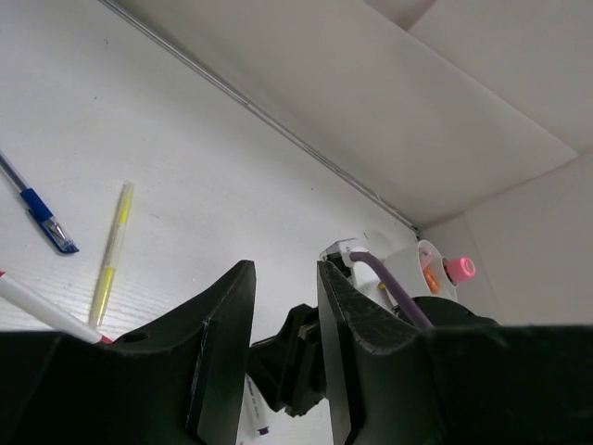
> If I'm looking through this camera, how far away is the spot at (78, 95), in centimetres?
38.4 cm
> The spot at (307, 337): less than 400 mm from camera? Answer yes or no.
yes
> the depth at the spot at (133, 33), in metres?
0.487 m
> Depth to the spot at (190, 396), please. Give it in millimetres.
66 mm
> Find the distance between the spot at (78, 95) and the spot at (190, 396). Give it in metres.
0.421 m
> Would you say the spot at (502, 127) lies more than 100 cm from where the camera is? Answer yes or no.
no
